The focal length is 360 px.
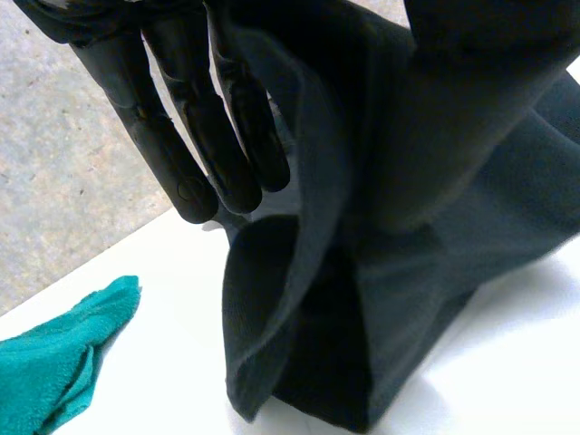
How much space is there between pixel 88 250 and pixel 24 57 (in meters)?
0.295

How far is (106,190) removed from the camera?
1.901 ft

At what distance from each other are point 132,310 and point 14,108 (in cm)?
38.4

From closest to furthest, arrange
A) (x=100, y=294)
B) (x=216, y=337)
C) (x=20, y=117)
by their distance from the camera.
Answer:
(x=216, y=337) < (x=100, y=294) < (x=20, y=117)

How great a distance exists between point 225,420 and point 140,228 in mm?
477

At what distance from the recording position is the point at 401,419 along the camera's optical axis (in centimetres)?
16.7

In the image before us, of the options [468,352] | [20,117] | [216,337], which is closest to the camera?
[468,352]

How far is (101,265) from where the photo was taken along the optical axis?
1.758 ft

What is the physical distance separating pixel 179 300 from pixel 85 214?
0.346m

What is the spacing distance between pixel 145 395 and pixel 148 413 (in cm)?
1.7

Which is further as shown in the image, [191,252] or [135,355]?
[191,252]

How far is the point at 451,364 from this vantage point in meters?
0.182

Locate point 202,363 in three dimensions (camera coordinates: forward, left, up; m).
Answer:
(0.247, 0.061, -0.100)

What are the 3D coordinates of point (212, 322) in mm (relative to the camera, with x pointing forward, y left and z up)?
(282, 62, -81)

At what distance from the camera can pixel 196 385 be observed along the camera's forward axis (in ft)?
0.760

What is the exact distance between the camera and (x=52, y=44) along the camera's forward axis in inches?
19.92

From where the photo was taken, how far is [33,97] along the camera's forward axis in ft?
1.669

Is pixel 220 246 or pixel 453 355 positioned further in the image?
pixel 220 246

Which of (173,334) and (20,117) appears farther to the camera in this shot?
(20,117)

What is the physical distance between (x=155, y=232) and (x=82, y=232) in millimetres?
132

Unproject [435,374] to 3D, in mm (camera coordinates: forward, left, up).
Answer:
(180, -74, -79)

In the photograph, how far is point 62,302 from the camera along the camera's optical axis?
0.487m

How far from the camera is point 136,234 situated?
0.593 meters
